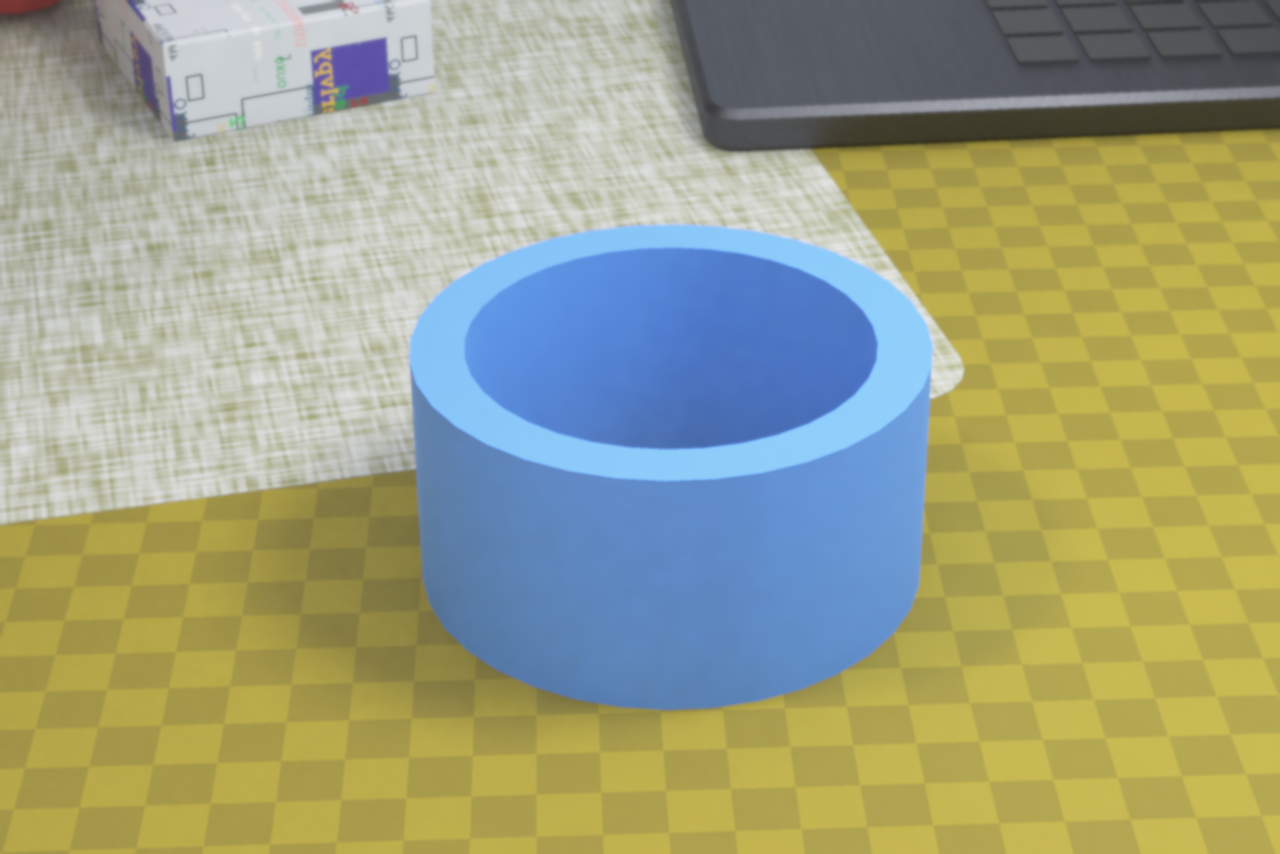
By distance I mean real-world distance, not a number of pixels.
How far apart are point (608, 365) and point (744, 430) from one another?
3.1 centimetres

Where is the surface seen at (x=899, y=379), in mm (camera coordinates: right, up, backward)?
(46, 8, -461)

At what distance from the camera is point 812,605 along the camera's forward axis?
45.4cm

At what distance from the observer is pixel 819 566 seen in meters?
0.451

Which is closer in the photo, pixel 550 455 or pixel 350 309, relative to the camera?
pixel 550 455

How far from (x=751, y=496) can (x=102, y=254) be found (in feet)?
0.766

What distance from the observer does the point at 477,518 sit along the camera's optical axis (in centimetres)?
45.4

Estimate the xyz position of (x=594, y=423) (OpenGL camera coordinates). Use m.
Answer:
(-0.009, 0.001, -0.524)

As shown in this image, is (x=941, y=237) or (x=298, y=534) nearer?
(x=298, y=534)

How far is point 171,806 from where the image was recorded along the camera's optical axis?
1.431 feet

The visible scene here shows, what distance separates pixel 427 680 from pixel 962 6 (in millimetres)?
318

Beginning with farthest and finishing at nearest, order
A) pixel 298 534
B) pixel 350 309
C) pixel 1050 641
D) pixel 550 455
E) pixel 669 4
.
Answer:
pixel 669 4 > pixel 350 309 > pixel 298 534 > pixel 1050 641 > pixel 550 455

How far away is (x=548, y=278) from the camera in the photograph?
501 mm

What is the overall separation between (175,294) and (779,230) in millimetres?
144

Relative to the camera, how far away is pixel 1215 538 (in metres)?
0.504

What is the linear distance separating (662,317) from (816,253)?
34 mm

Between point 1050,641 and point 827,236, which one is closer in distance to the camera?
point 1050,641

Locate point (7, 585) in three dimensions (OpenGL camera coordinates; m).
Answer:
(-0.121, -0.030, -0.493)

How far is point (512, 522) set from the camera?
44.8cm

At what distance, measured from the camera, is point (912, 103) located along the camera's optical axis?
0.654 meters

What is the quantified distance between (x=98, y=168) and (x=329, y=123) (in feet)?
0.202

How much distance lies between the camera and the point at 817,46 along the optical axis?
68.5 cm

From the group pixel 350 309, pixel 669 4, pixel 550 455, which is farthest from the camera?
pixel 669 4
